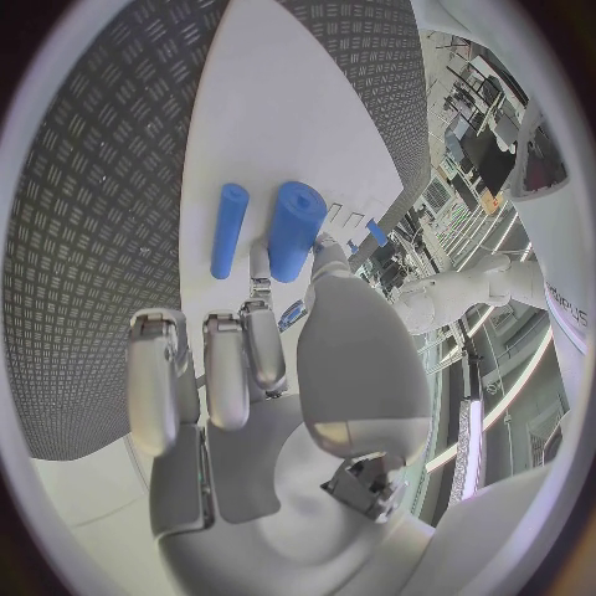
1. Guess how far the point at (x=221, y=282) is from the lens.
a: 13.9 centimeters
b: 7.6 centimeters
a
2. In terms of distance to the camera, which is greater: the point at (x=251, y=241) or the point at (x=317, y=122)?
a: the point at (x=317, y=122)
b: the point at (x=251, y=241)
b
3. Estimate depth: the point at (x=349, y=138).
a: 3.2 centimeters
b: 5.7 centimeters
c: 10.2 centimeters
c
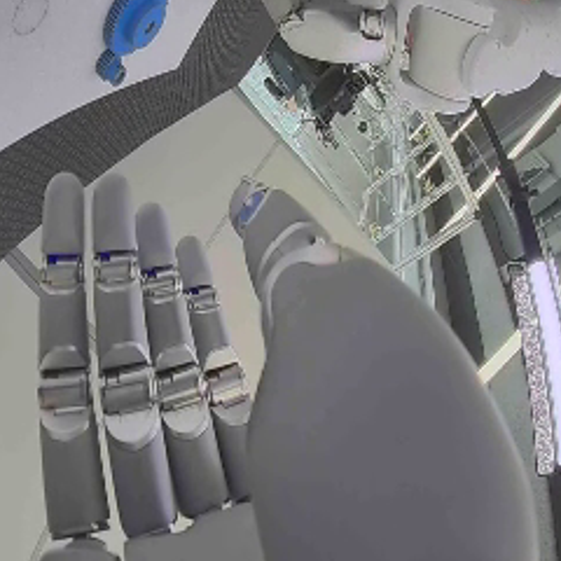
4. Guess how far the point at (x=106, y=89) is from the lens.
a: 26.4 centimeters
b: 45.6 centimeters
a
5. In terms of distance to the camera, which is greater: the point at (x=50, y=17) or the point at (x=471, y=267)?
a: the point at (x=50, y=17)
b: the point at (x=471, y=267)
b
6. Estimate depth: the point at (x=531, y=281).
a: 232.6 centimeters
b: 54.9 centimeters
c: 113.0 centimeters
b
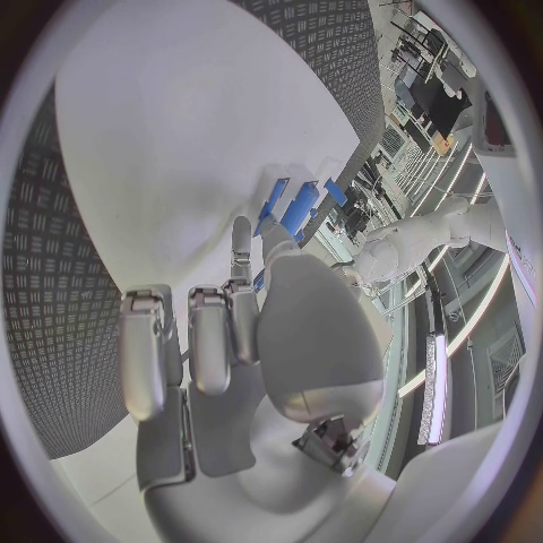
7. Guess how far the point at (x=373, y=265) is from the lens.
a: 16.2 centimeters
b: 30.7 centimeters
b
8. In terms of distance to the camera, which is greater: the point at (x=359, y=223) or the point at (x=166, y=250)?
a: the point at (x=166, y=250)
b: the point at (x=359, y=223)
b
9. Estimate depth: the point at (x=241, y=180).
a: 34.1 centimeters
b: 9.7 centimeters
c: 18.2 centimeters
b
